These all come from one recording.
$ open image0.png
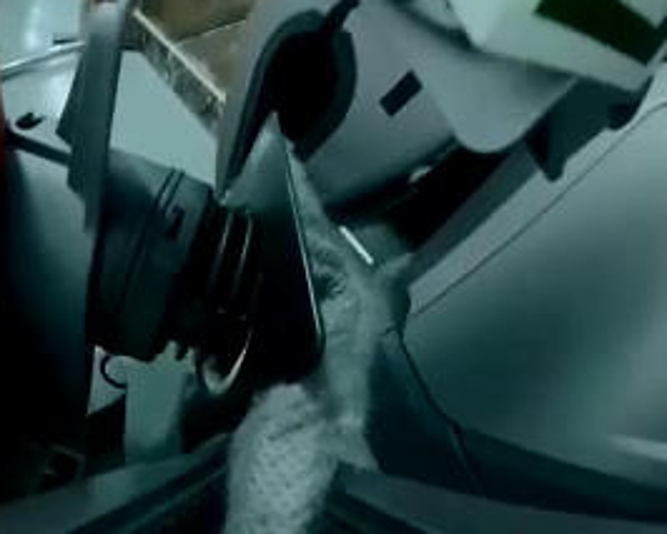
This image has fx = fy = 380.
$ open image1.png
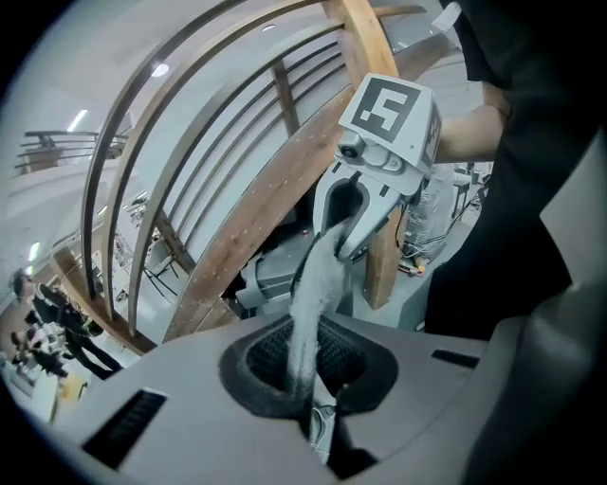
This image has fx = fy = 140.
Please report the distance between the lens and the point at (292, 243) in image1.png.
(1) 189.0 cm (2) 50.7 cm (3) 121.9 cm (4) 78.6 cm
(4)
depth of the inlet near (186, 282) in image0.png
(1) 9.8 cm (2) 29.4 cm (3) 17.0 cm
(1)
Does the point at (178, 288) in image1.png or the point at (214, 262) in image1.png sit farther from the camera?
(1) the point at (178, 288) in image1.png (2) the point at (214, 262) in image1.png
(1)
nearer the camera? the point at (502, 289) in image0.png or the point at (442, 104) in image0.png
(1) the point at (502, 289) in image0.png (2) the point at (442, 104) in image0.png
(2)
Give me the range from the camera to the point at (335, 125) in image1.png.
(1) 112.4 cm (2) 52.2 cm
(2)
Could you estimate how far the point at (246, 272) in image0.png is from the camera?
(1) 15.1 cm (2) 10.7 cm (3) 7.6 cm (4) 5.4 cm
(2)
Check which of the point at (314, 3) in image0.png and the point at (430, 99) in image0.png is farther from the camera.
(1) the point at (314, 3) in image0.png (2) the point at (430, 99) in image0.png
(1)
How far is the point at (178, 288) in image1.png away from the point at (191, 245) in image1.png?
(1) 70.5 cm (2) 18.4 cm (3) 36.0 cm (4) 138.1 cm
(1)
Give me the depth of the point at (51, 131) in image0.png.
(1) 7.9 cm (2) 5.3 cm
(1)
